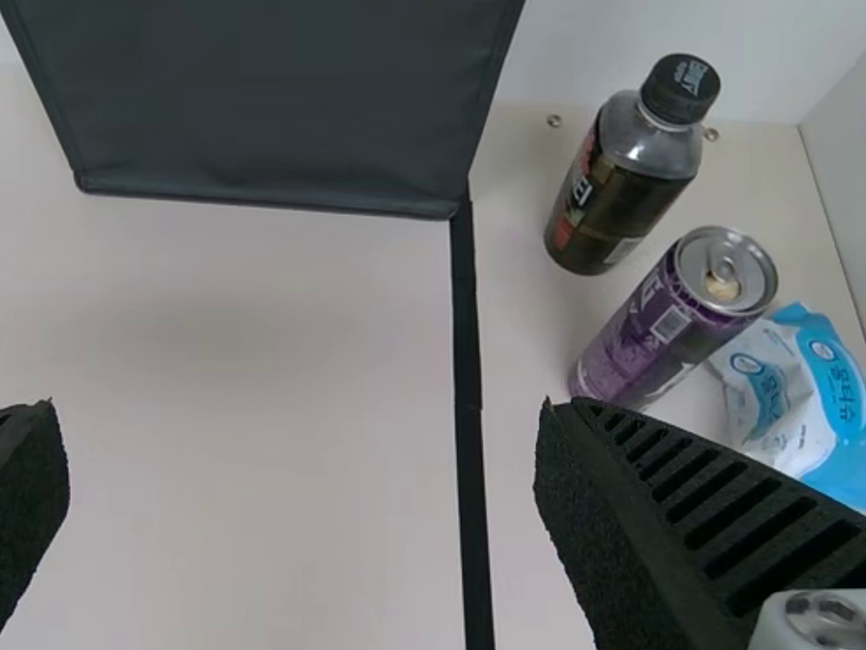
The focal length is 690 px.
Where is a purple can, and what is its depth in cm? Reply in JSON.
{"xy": [664, 324], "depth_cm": 37.0}
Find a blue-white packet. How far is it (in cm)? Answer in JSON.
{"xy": [808, 401], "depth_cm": 41.5}
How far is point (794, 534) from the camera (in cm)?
7.5
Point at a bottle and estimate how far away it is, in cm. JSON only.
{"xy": [627, 173], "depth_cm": 43.0}
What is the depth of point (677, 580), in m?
0.07
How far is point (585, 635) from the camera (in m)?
0.42
